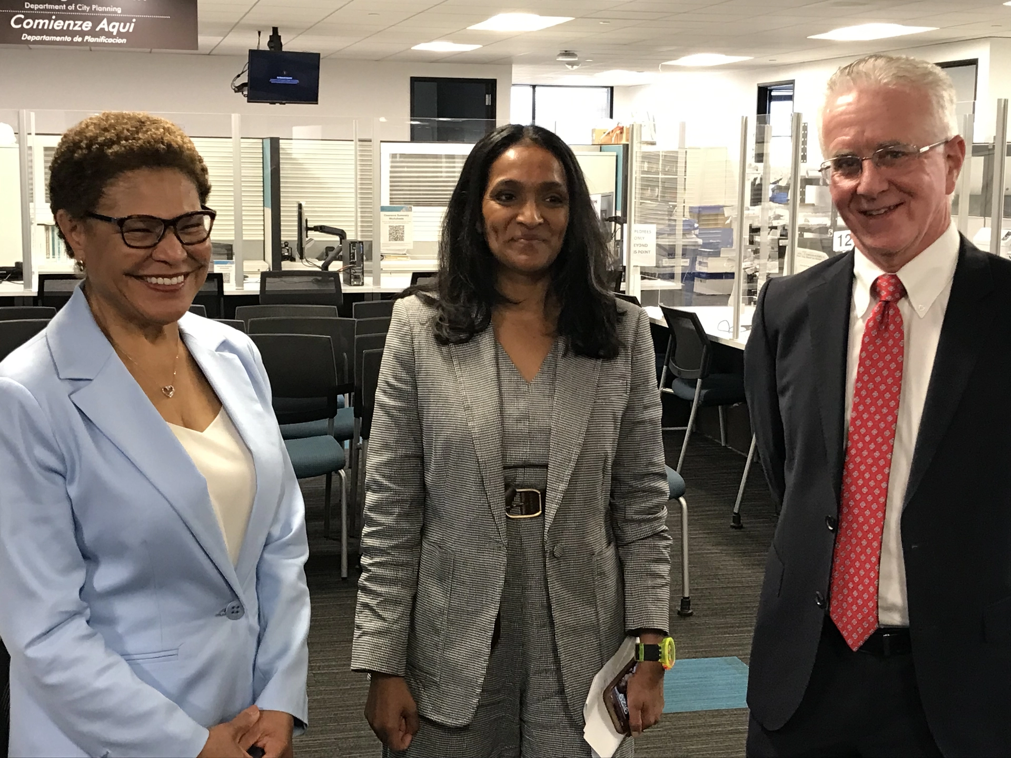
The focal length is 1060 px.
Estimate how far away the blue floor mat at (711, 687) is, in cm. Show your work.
Edges: (663, 686), (747, 681)
Real size ≈ 27.2 cm
Apparent size = sqrt((747 - 663)^2 + (686 - 681)^2) = 84 px
Depth = focal length * real size / apparent size = 1060 * 27.2 / 84 = 343.2 cm
